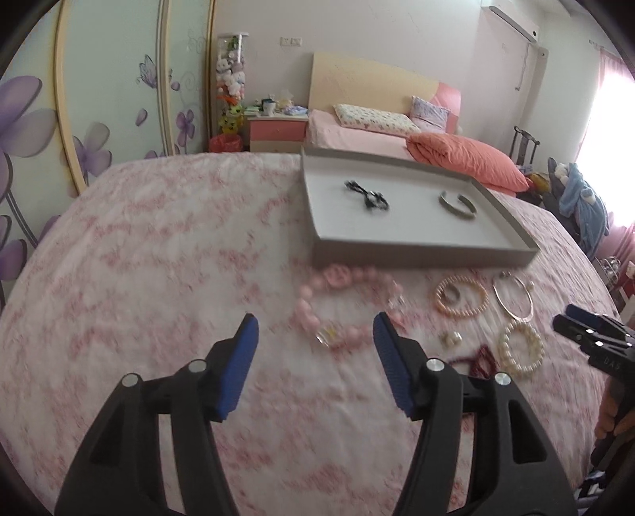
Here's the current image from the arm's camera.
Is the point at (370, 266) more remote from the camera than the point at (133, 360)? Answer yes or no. yes
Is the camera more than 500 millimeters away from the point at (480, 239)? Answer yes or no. no
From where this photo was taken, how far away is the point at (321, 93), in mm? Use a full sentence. The distance from the camera to the point at (321, 93) comes out to 1694 millimeters.
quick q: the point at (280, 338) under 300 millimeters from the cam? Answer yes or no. yes
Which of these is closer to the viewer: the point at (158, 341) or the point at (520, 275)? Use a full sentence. Out of the point at (158, 341) and the point at (520, 275), closest to the camera is the point at (158, 341).
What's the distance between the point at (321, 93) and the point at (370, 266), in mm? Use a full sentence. distance from the point at (321, 93) to the point at (370, 266) is roughly 2034 millimeters
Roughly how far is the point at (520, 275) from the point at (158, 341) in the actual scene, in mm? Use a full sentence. The estimated distance from the point at (158, 341) to the point at (520, 275) is 401 millimeters.
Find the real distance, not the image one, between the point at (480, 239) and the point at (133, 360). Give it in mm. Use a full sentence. The real-world distance between the point at (480, 239) and the point at (133, 360) is approximately 397 millimeters.
